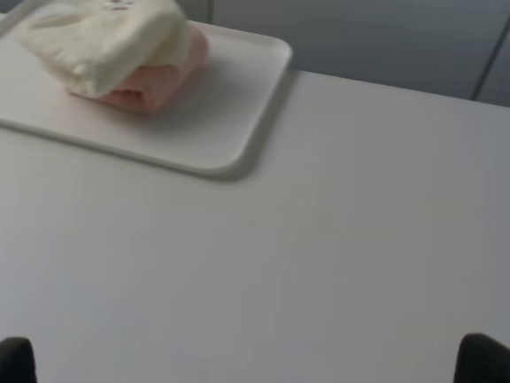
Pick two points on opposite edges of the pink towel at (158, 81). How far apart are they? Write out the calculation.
Real span ~ 4.1 cm
Edges: (147, 66), (169, 97)
Span in pixels = sqrt((169 - 147)**2 + (97 - 66)**2) = 38 px
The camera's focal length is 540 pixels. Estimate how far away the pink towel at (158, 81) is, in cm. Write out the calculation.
Depth = focal length * real span / span in pixels = 540 * 4.1 / 38 = 58.3 cm
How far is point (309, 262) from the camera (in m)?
0.452
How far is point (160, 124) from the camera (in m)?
0.562
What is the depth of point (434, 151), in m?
0.547
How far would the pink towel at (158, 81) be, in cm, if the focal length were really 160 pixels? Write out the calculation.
Depth = focal length * real span / span in pixels = 160 * 4.1 / 38 = 17.3 cm
